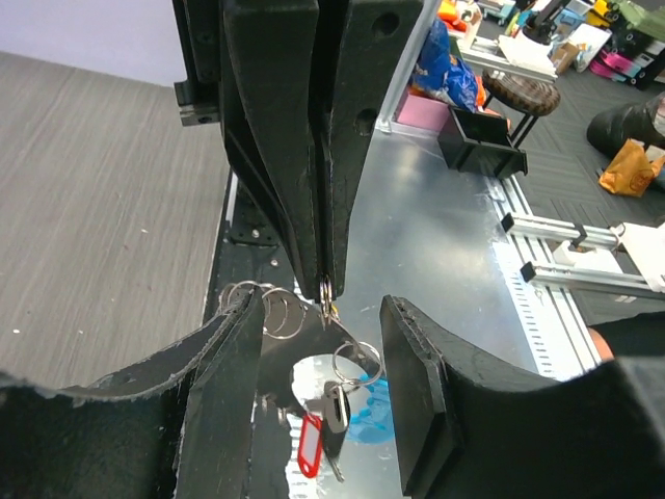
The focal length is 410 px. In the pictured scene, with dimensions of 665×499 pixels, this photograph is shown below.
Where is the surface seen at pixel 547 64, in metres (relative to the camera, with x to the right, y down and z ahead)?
(0.653, -0.571, 1.234)

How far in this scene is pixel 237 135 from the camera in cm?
16.0

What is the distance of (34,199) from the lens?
0.539m

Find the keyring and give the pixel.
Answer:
[278, 308]

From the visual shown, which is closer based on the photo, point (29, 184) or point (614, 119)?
point (29, 184)

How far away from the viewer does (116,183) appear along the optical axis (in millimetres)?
591

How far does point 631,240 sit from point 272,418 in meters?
0.757

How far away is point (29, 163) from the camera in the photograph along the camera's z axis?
1.874 feet

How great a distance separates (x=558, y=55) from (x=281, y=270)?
435.0 cm

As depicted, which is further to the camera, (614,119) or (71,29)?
(614,119)

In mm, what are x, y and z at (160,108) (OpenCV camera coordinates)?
(-307, -254, 719)

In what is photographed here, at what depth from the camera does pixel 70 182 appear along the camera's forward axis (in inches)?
22.46

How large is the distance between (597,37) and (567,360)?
4433mm

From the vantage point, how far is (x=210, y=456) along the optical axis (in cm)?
7.7

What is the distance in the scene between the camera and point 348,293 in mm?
576

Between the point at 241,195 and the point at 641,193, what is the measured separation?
3.082 m

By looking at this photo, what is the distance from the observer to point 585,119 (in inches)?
130.96

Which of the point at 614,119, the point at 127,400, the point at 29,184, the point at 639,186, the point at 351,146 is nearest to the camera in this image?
the point at 127,400
